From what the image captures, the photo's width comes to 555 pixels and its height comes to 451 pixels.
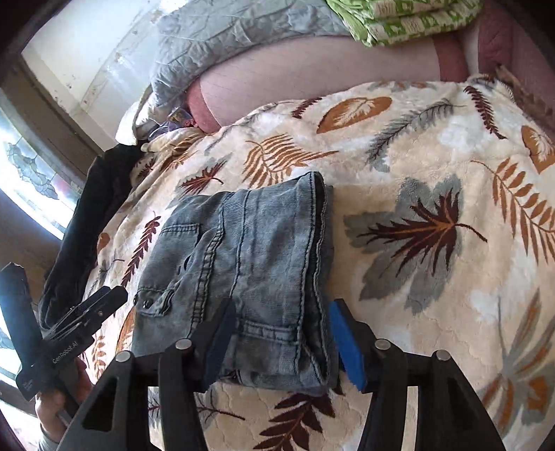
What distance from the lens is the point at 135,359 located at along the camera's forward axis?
59 millimetres

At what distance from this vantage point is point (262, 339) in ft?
0.472

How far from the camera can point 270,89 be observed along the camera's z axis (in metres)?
0.469

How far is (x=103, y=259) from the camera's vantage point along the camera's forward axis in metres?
0.411

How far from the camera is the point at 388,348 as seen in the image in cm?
6.4

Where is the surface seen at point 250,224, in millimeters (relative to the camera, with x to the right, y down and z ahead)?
(-25, -1, 198)

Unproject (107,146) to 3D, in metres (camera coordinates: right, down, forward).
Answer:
(-1.057, -0.525, 0.969)

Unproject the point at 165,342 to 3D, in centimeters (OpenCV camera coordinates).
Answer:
(-10.6, 10.7, 16.1)

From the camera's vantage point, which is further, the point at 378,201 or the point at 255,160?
the point at 255,160

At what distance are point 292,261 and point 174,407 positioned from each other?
0.445ft

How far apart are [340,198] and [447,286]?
140 mm

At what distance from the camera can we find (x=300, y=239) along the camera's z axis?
0.172 m

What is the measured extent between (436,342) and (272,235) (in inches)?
6.44

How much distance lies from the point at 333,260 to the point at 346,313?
0.332 ft

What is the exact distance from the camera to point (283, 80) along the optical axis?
445 millimetres

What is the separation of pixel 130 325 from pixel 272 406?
0.264 meters

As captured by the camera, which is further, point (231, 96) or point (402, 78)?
point (231, 96)

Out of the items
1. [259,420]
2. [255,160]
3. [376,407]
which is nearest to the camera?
[376,407]

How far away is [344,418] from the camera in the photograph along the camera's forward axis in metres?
0.109

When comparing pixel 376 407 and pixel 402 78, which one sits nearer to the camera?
pixel 376 407

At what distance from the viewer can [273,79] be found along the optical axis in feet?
1.476

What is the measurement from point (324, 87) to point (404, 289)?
482 millimetres

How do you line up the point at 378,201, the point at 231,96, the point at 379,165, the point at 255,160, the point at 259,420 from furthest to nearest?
the point at 231,96 > the point at 255,160 > the point at 379,165 > the point at 378,201 > the point at 259,420
